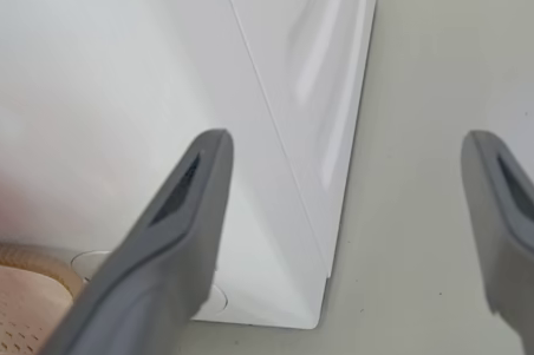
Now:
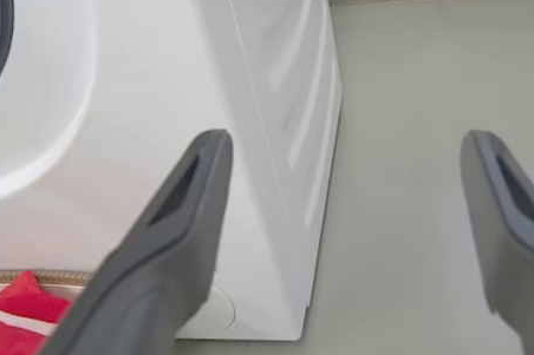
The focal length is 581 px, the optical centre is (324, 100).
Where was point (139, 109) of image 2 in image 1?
[22, 27]
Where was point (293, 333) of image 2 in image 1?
[307, 319]
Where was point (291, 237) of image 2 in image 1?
[302, 200]
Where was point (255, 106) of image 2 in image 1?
[235, 18]
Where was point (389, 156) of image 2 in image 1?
[435, 71]
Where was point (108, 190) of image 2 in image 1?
[13, 149]
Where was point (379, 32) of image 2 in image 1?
out of view
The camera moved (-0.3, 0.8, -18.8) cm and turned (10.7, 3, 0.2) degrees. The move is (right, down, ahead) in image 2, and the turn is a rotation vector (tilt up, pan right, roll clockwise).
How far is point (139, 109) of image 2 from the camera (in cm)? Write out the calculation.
In image 1: (22, 27)
Lens distortion: small
With the camera's turn undone = (22, 27) rotated by (-10.7, -3, -0.2) degrees = (-16, 137)
Parallax in x = -16 - 139 = -155 px
Pixels from centre = -16 - 324 = -340 px
Depth = (focal length * move right - pixels from centre * move ahead) / parallax = (581 * (-0.3) - (-340) * (-18.8)) / (-155) = (-174.3 - 6392) / (-155) = -6566.3 / (-155) = 42.4 cm
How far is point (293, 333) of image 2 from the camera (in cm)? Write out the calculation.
In image 1: (307, 319)
Lens distortion: small
With the camera's turn undone = (307, 319) rotated by (-10.7, -3, -0.2) degrees = (274, 455)
Parallax in y = 455 - 333 = 122 px
Pixels from centre = 455 - 100 = 355 px
Depth = (focal length * move down - pixels from centre * move ahead) / parallax = (581 * 0.8 - 355 * (-18.8)) / 122 = (464.8 - (-6674)) / 122 = 7138.8 / 122 = 58.5 cm
